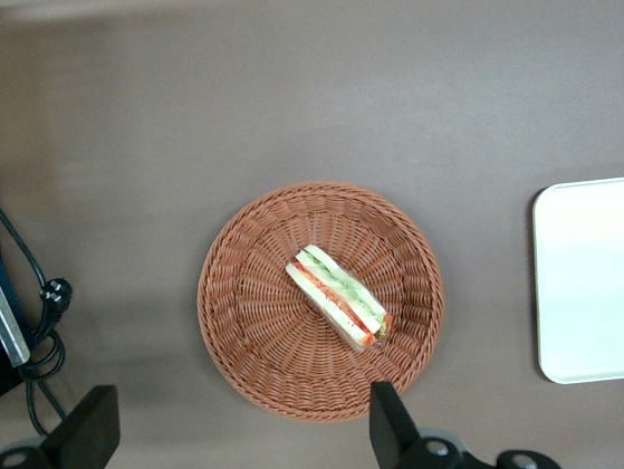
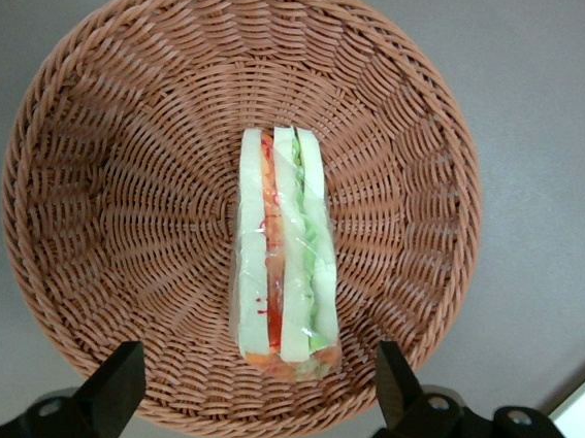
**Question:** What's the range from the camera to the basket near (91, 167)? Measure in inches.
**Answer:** Along the camera's viewing axis, the basket near (91, 167) is 11.1 inches out.

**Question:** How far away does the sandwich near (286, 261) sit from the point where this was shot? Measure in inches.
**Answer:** Seen from the camera, the sandwich near (286, 261) lies at a depth of 7.9 inches.

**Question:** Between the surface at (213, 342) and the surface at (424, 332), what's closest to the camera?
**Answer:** From the camera's viewpoint, the closer of the surface at (213, 342) and the surface at (424, 332) is the surface at (424, 332).

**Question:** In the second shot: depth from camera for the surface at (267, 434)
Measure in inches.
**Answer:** The surface at (267, 434) has a depth from the camera of 10.6 inches.

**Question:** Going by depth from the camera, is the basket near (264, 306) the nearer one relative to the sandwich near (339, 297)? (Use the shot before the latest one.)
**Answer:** no

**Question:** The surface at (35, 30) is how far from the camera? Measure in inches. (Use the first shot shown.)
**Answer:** The camera's distance to the surface at (35, 30) comes out to 21.1 inches.

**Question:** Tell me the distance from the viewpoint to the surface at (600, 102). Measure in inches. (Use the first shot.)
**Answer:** The depth of the surface at (600, 102) is 21.9 inches.

